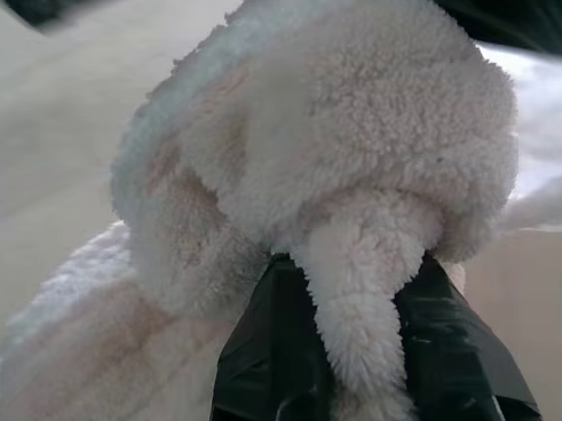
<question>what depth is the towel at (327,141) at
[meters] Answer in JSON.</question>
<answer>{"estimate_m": 0.064}</answer>
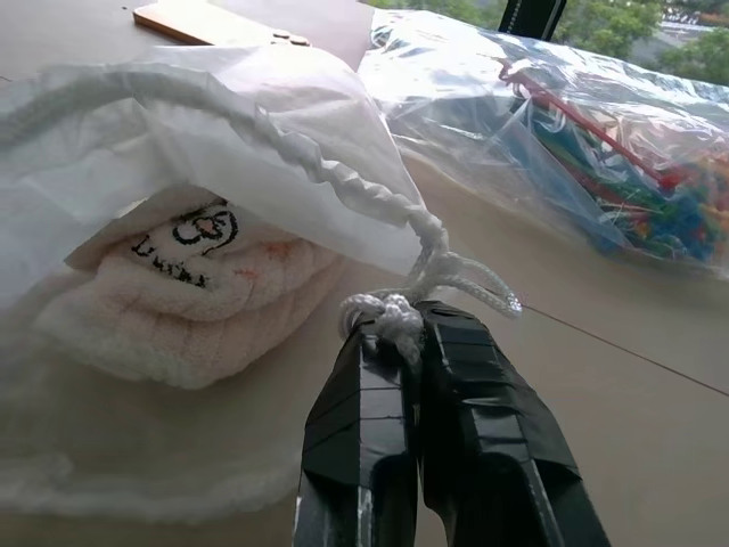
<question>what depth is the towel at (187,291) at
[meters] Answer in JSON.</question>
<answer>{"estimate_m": 0.127}</answer>
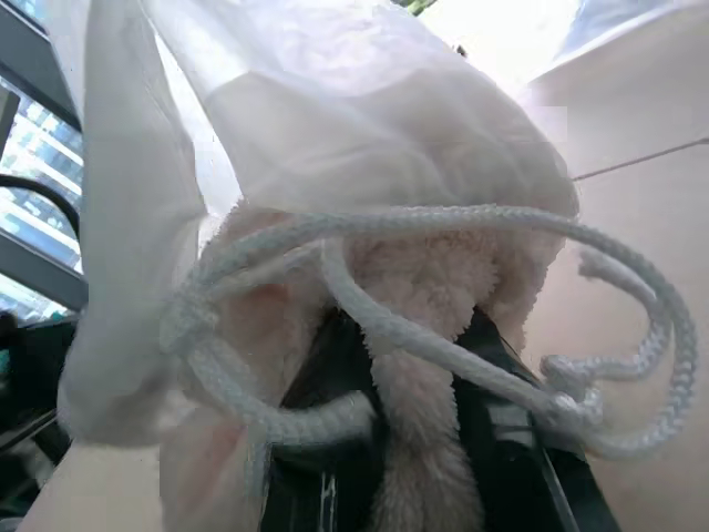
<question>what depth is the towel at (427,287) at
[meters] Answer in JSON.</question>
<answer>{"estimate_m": 0.067}</answer>
